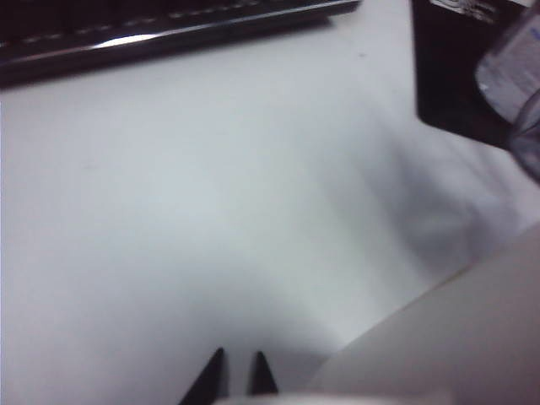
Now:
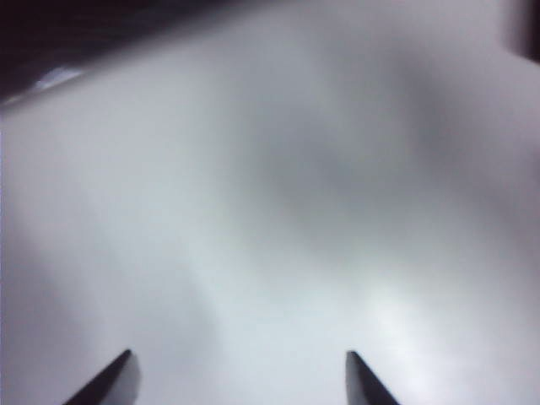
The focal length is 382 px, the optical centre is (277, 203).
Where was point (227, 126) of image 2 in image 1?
[121, 155]
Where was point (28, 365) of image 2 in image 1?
out of view
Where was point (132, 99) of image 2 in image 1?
[12, 123]
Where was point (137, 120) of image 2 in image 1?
[14, 143]
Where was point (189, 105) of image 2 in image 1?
[79, 133]
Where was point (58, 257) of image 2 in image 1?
out of view
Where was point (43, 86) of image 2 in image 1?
out of view
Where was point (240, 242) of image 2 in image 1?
[124, 279]
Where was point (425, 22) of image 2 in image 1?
[321, 85]
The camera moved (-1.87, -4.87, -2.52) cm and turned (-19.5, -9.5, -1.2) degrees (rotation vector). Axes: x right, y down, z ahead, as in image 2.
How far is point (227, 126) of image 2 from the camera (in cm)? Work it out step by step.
In image 1: (121, 155)
Lens distortion: small
Corrected for the turn = (121, 155) rotated by (19.5, 9.5, 1.2) degrees = (181, 15)
Shift in y = 15 - 126 = -111 px
Pixels from centre = 15 - 203 = -188 px
Depth = (focal length * move down - pixels from centre * move ahead) / shift = (382 * (-4.87) - (-188) * (-2.52)) / (-111) = (-1860.34 - 473.76) / (-111) = -2334.1 / (-111) = 21.0 cm
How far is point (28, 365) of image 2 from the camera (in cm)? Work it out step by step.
In image 1: out of view, so can't triangulate
Depth by eye: about 18.6 cm
